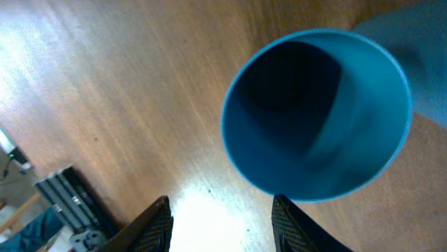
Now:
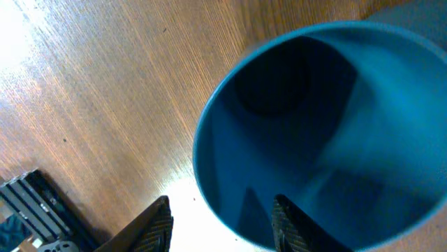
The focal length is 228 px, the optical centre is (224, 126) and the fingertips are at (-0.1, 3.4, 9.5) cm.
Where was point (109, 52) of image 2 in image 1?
[137, 61]
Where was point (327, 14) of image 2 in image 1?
[322, 24]
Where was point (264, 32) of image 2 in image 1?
[268, 40]
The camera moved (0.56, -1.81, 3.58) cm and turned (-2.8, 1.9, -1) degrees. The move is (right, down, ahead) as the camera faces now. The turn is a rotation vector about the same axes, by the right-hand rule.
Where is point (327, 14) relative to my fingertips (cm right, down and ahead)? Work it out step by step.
In image 1: (322, 24)
Lens distortion: small
Corrected for the turn = (322, 24) rotated by (2.8, -1.9, 1) degrees = (317, 14)
Parallax in x = 317 - 327 = -10 px
Pixels from centre = 317 - 224 = 93 px
Depth = (focal length * move right - pixels from centre * move ahead) / parallax = (228 * 0.56 - 93 * 3.58) / (-10) = (127.68 - 332.94) / (-10) = -205.26 / (-10) = 20.5 cm
Right of the camera: about 9.4 cm
Down from the camera: about -10.2 cm
Offset = (right, down, depth) - fingertips = (9.4, -10.2, 20.5) - (-0.1, 3.4, 9.5) = (9.5, -13.6, 11.0) cm
Would the fingertips close on that exact spot? no
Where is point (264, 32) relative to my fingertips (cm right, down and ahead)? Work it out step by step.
In image 1: (268, 40)
Lens distortion: small
Corrected for the turn = (268, 40) rotated by (2.8, -1.9, 1) degrees = (263, 28)
Parallax in y = 28 - 32 = -4 px, too small to triangulate
Depth by eye: about 21.5 cm
Right of the camera = (x - centre x) * depth / focal length = (264 - 224) * 21.5 / 228 = 3.8 cm
Down from the camera = (y - centre y) * depth / focal length = (32 - 126) * 21.5 / 228 = -8.9 cm
Offset = (right, down, depth) - fingertips = (3.8, -8.9, 21.5) - (-0.1, 3.4, 9.5) = (3.9, -12.3, 12.0) cm
Would the fingertips close on that exact spot? no
